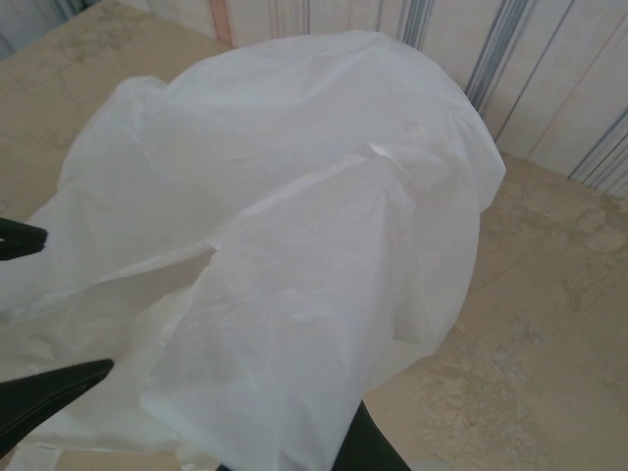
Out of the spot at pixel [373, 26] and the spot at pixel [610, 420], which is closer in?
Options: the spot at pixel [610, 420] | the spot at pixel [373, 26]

the spot at pixel [610, 420]

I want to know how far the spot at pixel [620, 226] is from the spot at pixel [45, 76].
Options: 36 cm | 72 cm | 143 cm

72 cm

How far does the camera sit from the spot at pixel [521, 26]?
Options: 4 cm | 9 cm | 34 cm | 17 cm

34 cm

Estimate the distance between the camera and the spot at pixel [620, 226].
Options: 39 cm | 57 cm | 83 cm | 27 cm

39 cm

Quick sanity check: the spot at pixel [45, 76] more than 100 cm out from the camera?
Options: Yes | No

No

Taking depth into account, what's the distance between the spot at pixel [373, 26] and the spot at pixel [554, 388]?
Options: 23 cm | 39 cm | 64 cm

39 cm

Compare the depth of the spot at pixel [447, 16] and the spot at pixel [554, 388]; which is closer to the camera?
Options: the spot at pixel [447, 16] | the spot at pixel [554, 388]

the spot at pixel [554, 388]

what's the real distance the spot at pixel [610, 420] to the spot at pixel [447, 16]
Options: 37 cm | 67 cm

37 cm

